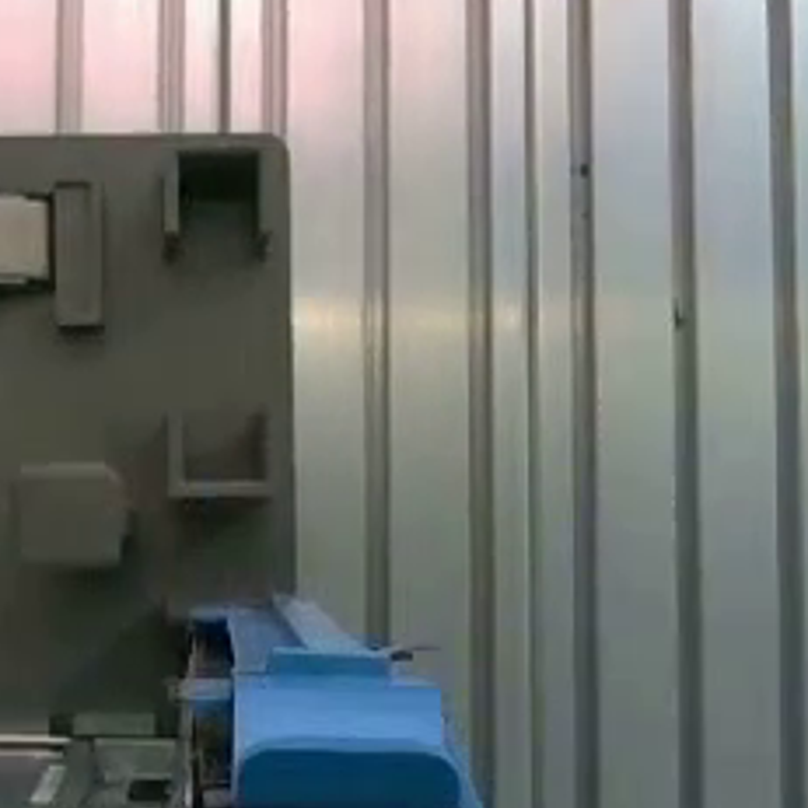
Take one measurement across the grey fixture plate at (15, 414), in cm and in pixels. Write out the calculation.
True size ≈ 22.1 cm
Edges: (12, 138), (12, 725)
Size in the image = 725 - 138 = 587 px
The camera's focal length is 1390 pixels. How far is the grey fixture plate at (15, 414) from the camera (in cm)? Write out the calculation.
Depth = focal length * true size / size in the image = 1390 * 22.1 / 587 = 52.3 cm
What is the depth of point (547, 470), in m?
0.533
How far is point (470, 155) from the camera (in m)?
0.542
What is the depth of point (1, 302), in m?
0.522
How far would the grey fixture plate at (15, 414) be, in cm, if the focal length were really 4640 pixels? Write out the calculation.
Depth = focal length * true size / size in the image = 4640 * 22.1 / 587 = 174.7 cm
